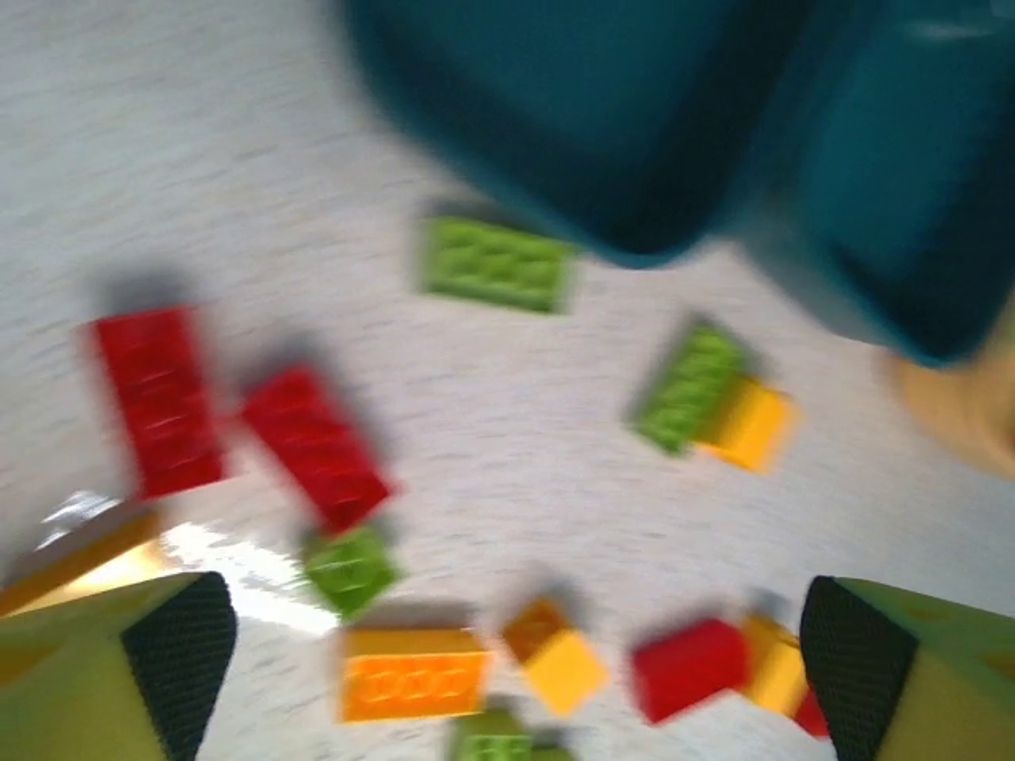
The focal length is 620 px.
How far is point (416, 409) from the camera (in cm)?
26.7
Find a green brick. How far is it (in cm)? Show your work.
Pixel: (478, 260)
Edge pixels: (427, 251), (564, 277)
Size in the image = √((564 - 427)² + (277 - 251)²) = 139 px
Actual size ≈ 6.1 cm
Distance from the camera = focal length × actual size / size in the image = 620 × 6.1 / 139 = 27.2 cm
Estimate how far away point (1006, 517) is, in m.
0.447
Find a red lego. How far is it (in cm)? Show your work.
Pixel: (146, 347)
Edge pixels: (139, 313), (180, 491)
Size in the image = √((180 - 139)² + (491 - 313)²) = 183 px
Actual size ≈ 6.3 cm
Distance from the camera = focal length × actual size / size in the image = 620 × 6.3 / 183 = 21.3 cm
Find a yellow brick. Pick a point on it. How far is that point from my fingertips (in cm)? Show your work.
Where the fingertips would meet: pixel (515, 606), depth ≈ 9.3 cm
Yellow brick: pixel (749, 428), depth ≈ 29.8 cm
Forward = object depth - fingertip depth = 29.8 - 9.3 = 20.5 cm
Right of the fingertips ≈ 11.6 cm
Down from the fingertips ≈ -1.0 cm
Distance = √(forward² + right² + down²) = √(20.5² + 11.6² + (-1.0)²) = 23.6 cm
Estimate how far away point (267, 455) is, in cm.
22.7
